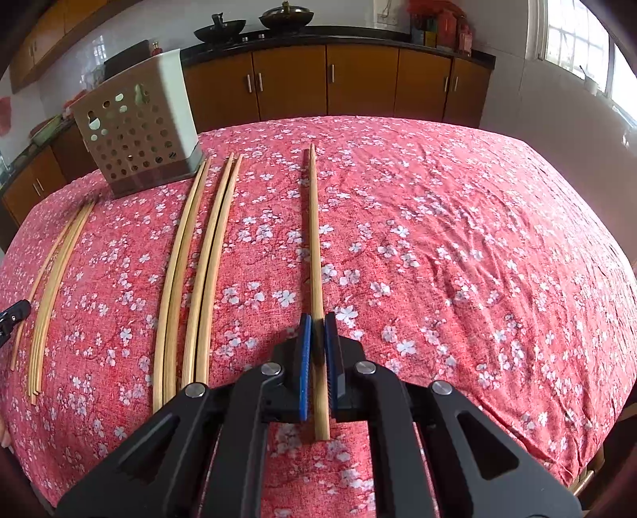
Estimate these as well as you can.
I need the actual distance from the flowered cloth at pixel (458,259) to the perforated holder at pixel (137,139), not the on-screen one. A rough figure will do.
My estimate is 32 cm.
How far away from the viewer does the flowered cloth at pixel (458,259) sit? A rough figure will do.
16 cm.
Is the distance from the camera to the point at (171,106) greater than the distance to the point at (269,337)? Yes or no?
Yes
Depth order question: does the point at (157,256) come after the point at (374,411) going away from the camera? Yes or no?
Yes
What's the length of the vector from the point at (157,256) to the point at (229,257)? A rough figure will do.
~7 cm
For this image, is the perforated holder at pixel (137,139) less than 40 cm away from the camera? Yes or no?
Yes
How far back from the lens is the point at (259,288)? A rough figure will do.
15 cm.
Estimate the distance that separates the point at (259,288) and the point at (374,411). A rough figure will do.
About 11 cm.
